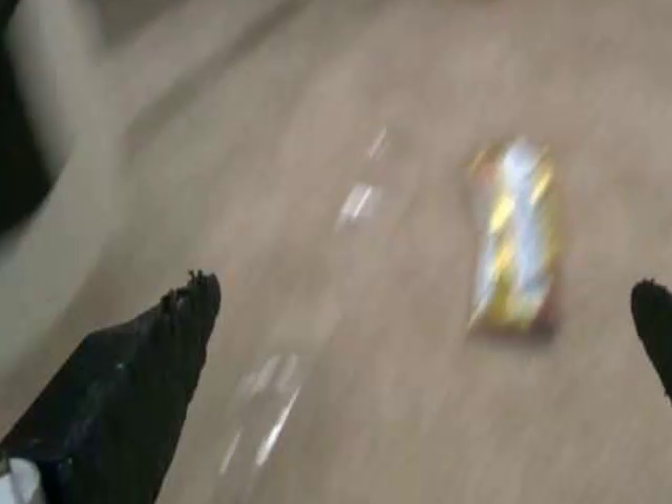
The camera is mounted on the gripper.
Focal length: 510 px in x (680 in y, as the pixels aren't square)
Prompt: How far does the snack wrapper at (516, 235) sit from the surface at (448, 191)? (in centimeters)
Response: 8.0 cm

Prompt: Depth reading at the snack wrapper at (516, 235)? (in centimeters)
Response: 48.6 cm

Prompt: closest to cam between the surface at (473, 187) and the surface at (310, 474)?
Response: The surface at (310, 474)

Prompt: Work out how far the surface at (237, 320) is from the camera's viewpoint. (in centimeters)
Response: 45.2 cm

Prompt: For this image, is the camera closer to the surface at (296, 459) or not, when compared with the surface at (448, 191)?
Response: Yes

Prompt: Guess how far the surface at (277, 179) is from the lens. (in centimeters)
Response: 55.8 cm

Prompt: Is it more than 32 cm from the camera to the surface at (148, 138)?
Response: Yes

